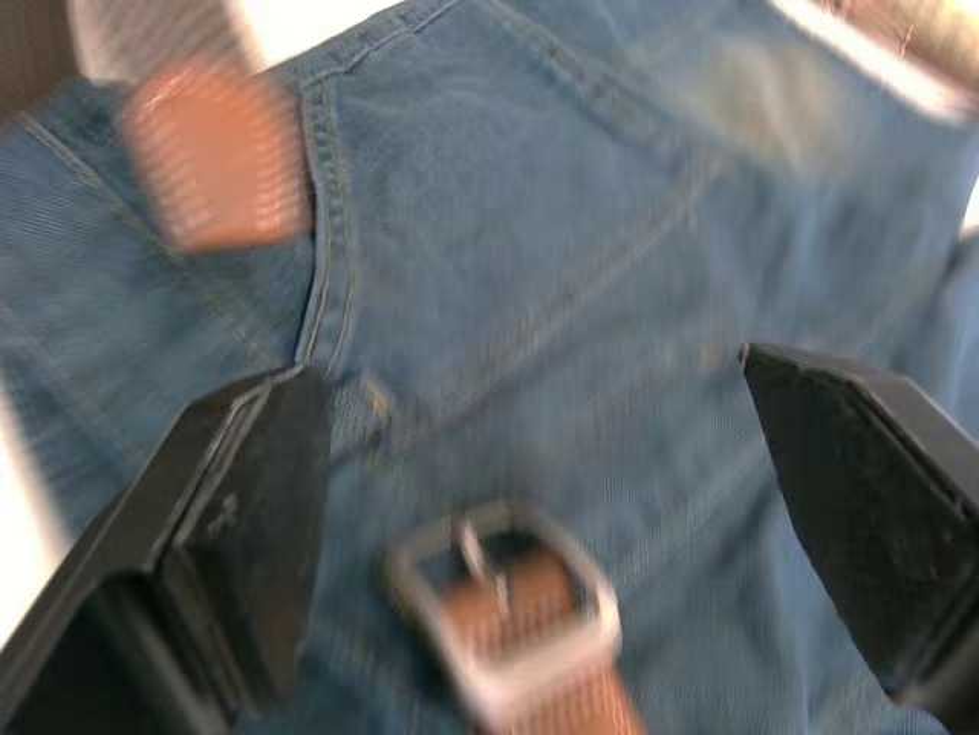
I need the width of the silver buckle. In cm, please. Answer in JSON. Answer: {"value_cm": 4.3}
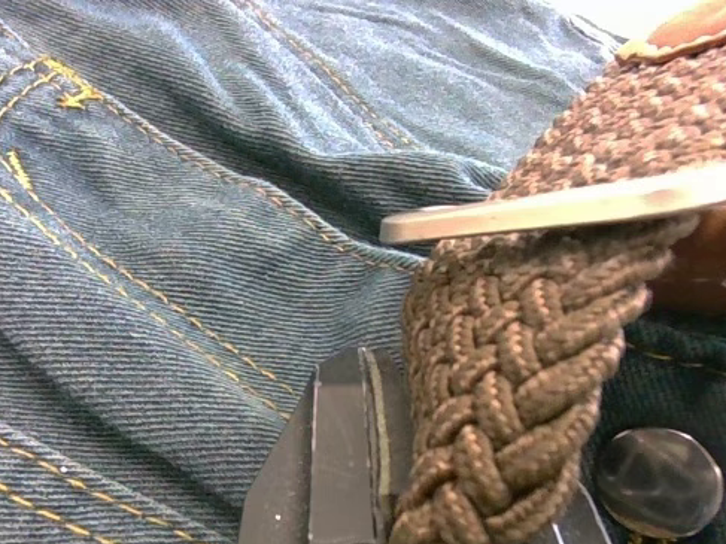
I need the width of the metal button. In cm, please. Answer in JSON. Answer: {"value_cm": 1.9}
